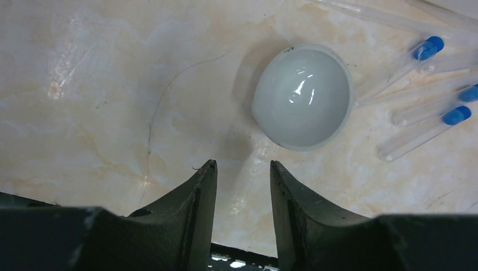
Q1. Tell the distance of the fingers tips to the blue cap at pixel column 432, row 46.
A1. Around 16.4 cm to the blue cap at pixel column 432, row 46.

